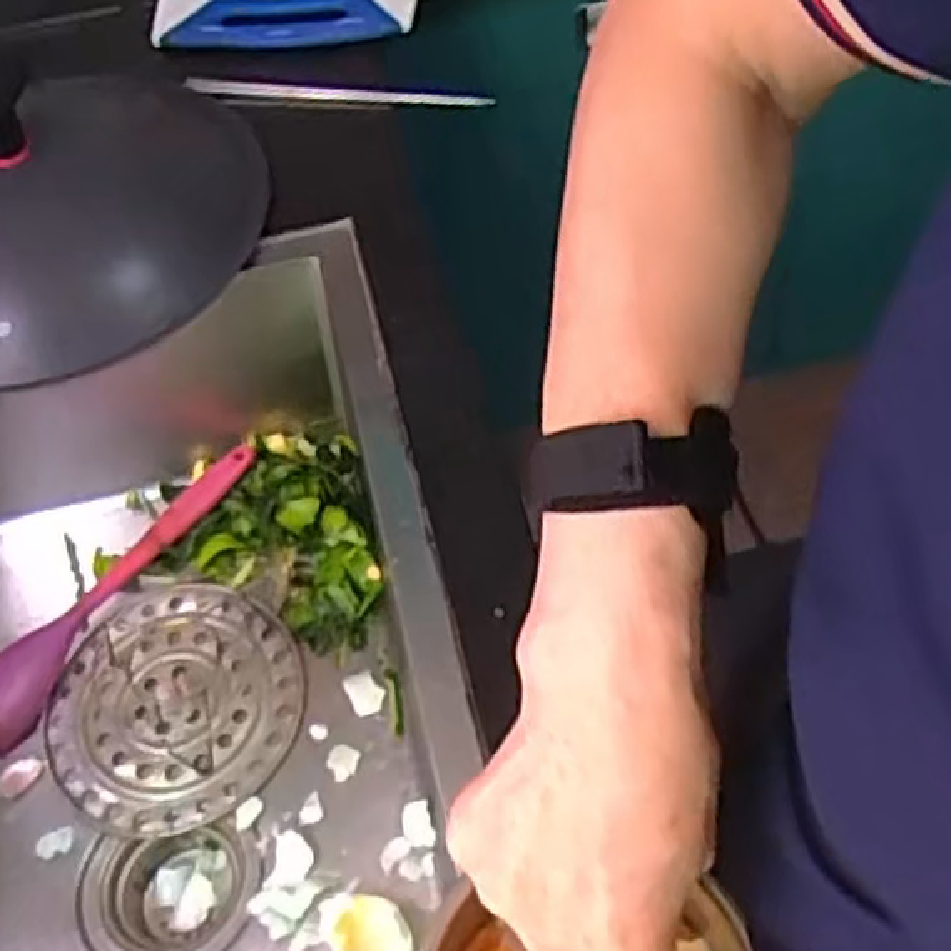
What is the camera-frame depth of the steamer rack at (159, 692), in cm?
71.4
